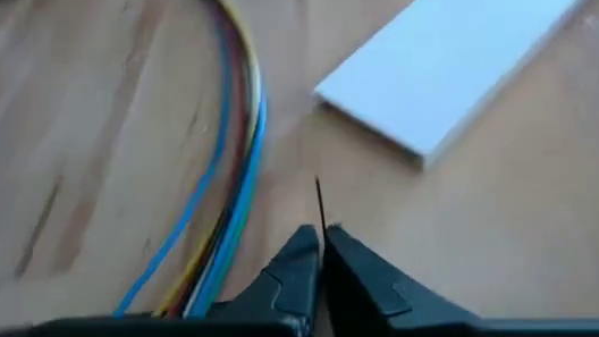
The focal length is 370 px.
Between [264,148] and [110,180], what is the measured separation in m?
0.065

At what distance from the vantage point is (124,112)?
0.163m

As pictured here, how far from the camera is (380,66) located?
13.2 centimetres

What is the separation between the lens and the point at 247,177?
124 millimetres

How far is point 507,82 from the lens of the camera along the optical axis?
0.397 ft

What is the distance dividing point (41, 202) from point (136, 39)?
0.097 m

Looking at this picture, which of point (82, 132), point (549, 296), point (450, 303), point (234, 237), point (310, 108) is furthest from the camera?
point (82, 132)

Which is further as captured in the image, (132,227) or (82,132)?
(82,132)

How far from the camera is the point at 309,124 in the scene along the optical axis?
0.436ft

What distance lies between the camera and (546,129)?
0.110 m

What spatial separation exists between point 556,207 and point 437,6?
0.086 m

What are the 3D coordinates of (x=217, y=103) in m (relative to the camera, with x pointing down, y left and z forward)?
(-0.026, 0.034, 0.151)

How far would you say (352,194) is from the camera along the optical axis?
0.114 metres

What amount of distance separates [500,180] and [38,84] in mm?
224

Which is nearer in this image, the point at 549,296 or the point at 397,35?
the point at 549,296

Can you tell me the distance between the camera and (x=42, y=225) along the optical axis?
13.9 centimetres

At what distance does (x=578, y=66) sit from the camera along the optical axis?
11.9 cm

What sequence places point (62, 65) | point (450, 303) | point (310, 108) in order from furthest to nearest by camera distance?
point (62, 65), point (310, 108), point (450, 303)

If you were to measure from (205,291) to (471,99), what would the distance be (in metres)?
0.099

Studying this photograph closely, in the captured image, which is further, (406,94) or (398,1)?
(398,1)

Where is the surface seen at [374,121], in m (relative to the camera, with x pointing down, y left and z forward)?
(-0.015, -0.024, 0.119)

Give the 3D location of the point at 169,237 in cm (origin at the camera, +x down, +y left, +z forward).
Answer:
(2.3, 4.4, 12.1)

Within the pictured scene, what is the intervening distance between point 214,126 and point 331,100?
47 millimetres
